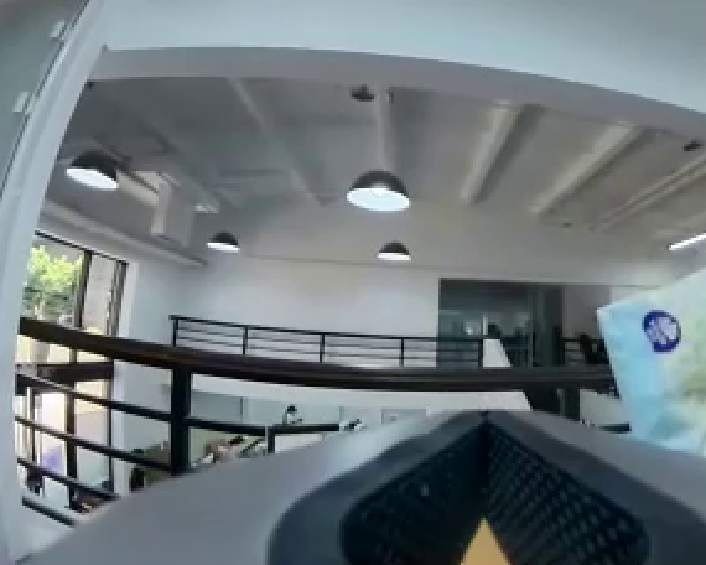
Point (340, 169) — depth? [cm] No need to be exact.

529 centimeters from the camera.

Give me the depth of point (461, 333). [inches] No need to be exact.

Point (461, 333) sits about 248 inches away.

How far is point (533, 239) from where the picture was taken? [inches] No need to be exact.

Estimated at 241 inches.

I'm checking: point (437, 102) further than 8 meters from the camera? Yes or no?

No.

